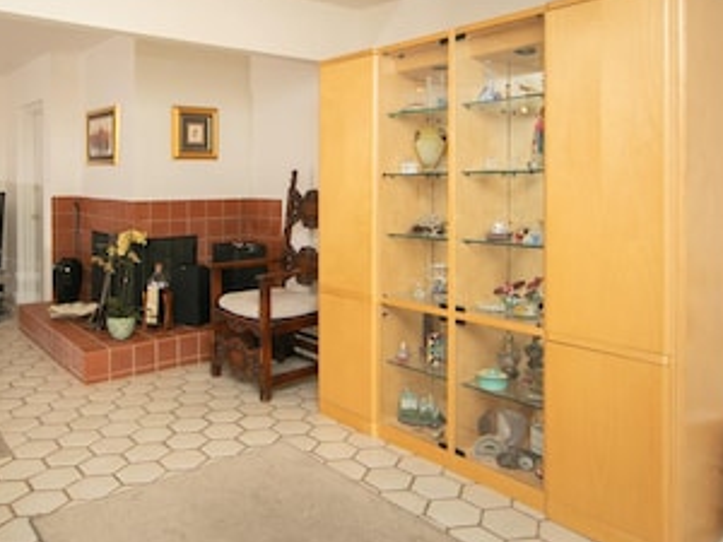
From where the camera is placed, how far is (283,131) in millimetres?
4703

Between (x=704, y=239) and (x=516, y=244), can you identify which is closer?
(x=704, y=239)

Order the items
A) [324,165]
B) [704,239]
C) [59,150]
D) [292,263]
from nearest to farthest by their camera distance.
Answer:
[704,239] → [324,165] → [292,263] → [59,150]

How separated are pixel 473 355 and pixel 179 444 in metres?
1.44

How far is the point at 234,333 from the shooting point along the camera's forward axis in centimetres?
403

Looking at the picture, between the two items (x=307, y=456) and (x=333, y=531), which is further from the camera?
(x=307, y=456)

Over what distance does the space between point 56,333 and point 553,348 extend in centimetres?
337

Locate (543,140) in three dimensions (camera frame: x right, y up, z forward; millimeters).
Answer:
(702, 519, 2516)

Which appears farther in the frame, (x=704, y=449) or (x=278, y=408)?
(x=278, y=408)

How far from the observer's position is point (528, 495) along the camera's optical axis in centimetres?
264

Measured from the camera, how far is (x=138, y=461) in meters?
2.88

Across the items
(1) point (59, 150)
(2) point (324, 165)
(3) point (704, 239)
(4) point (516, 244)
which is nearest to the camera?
(3) point (704, 239)

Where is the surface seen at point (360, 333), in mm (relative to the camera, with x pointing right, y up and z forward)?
(-20, -297, 3234)

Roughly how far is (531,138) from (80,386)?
9.64 feet

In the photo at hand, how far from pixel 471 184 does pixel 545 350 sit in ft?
2.65

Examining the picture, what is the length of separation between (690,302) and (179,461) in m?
2.15

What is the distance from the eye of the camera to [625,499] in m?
2.32

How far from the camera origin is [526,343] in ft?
9.55

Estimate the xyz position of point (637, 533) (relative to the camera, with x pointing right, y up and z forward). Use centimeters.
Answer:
(91, -86, 230)

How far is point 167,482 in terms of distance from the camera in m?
2.71

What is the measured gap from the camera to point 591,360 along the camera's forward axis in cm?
236

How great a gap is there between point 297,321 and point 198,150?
5.89 ft

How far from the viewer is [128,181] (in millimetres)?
4515
